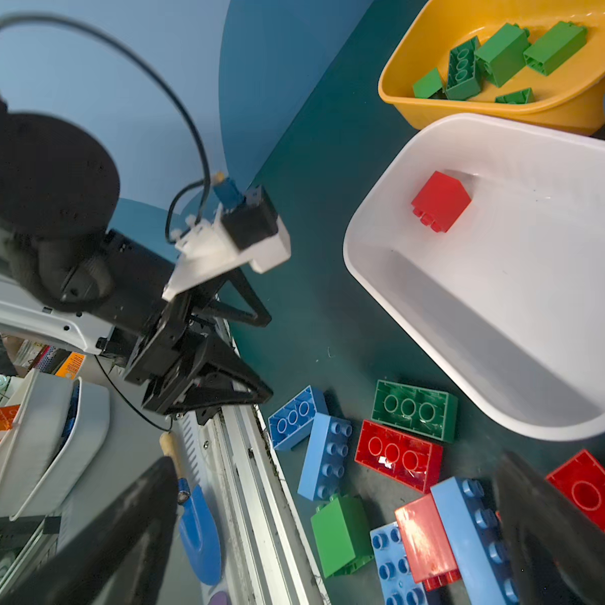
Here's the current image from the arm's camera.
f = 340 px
Quick question: the long blue brick near (324, 465) or the yellow tub near (566, 108), which is closer to the gripper's fingertips?
(A) the yellow tub
(B) the long blue brick
B
The long blue brick near (324, 465) doesn't move, so does the red block near (586, 484) have to travel farther from the camera or closer to the camera to get to it?
(A) farther
(B) closer
A
Select right or left: which way should the red block near (586, 484) move to be centred horizontally in this photo?
(A) left
(B) right
A
In the image, is the red block near (586, 484) up or down from the yellow tub near (566, 108)?
(A) up
(B) down
B
